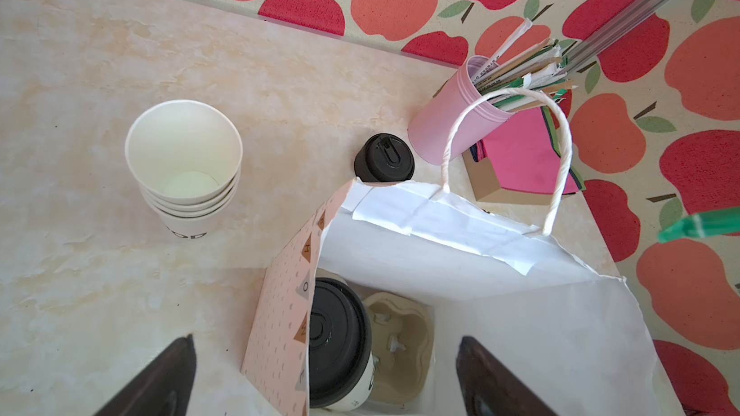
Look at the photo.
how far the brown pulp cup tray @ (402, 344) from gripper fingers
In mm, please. ~333 millimeters
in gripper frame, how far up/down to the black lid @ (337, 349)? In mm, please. down by 107 millimeters
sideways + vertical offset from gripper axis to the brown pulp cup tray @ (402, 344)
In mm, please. right by 96 millimeters / down by 258 millimeters
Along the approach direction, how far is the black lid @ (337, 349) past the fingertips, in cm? ~7.6 centimeters
